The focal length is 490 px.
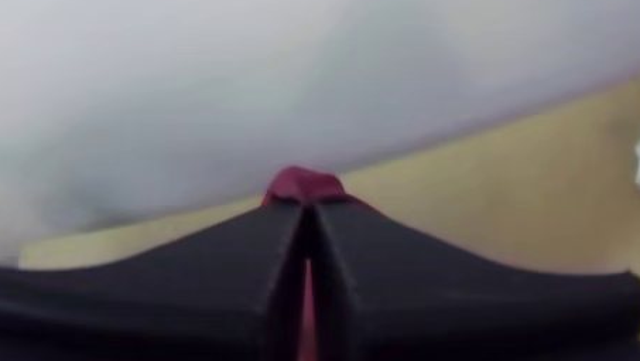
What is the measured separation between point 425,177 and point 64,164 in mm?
504

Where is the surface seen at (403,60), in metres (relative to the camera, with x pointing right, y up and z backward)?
(0.086, 0.122, -0.483)

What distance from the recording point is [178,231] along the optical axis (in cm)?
59.5

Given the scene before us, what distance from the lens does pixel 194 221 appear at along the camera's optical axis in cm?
58.9

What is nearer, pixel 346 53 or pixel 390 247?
pixel 390 247

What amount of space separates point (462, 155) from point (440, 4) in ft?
0.475

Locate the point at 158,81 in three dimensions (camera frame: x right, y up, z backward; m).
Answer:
(-0.175, 0.103, -0.498)

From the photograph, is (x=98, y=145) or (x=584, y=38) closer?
(x=584, y=38)

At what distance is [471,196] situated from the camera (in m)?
0.437

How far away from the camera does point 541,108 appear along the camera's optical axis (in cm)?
56.3

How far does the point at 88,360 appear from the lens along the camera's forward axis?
0.041 m

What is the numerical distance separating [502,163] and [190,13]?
12.70 inches

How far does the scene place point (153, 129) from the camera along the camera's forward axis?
0.573m

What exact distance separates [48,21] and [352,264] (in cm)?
47.2

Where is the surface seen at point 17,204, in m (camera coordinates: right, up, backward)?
(-0.537, -0.069, -0.753)

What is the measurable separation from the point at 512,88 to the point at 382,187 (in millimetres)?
199

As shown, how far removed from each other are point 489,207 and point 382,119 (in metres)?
0.194

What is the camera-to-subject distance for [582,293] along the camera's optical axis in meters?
0.042

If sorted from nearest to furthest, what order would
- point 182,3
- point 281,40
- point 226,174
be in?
point 182,3
point 281,40
point 226,174

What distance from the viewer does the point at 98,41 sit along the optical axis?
43.9 cm

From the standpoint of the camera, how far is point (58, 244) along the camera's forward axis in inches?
28.22

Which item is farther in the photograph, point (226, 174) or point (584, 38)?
point (226, 174)

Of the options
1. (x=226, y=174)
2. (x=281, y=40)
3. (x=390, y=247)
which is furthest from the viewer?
(x=226, y=174)
